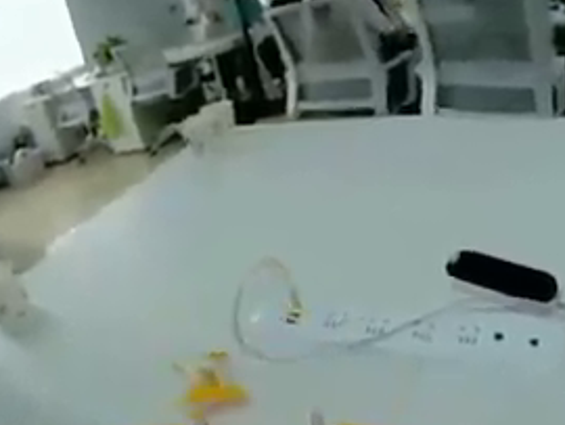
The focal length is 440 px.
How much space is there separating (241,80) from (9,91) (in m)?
2.707

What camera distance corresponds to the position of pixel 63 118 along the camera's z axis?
13.631 ft

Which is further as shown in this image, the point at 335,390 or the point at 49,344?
the point at 49,344

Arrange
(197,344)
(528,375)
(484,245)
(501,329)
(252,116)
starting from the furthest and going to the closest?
(252,116)
(484,245)
(197,344)
(501,329)
(528,375)

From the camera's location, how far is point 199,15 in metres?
4.216

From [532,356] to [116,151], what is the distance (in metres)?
4.187

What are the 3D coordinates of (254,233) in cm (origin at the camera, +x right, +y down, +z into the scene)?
(-3.8, 2.9, 60.3)

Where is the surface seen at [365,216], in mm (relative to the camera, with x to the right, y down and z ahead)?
(110, 5, 580)

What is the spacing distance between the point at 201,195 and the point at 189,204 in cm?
3.2

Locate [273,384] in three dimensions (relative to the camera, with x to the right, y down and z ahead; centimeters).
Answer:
(-0.7, 14.9, 36.5)

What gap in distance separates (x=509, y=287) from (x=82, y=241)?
2.127ft

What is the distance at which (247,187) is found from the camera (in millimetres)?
743

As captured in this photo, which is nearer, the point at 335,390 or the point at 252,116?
the point at 335,390

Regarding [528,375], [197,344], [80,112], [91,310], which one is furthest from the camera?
[80,112]

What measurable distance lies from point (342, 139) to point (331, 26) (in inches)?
42.26

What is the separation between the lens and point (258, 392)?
1.179 feet

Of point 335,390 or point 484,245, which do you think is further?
point 484,245

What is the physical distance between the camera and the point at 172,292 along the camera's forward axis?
1.708ft

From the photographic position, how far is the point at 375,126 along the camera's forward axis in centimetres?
88.6

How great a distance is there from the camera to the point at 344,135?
0.869 meters

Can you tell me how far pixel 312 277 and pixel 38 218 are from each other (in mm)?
3205

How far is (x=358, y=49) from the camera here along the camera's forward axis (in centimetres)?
175.1

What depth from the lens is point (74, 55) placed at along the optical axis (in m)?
4.913
